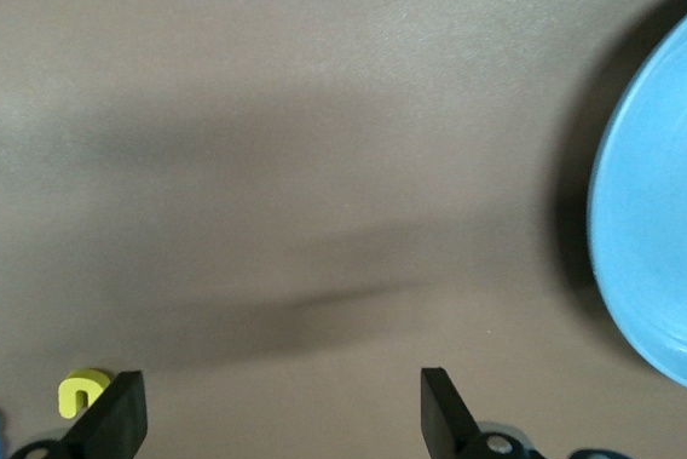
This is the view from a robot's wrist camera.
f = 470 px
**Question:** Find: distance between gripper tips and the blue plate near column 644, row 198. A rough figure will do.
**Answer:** 0.17 m

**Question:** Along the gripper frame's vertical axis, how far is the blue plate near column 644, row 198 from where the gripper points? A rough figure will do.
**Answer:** 0.06 m up

